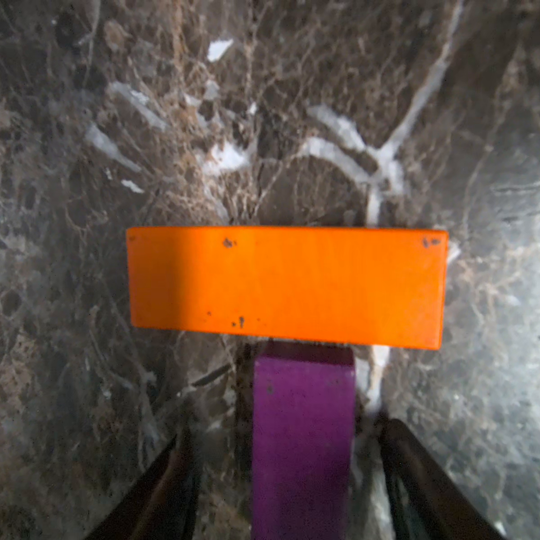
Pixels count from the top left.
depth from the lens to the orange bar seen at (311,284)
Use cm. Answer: About 8.1 cm from the camera.
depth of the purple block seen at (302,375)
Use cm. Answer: About 8.4 cm from the camera.
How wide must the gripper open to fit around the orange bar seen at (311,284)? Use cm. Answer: I'd say 2.9 cm.
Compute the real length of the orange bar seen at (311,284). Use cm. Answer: Around 8.8 cm, longest side.
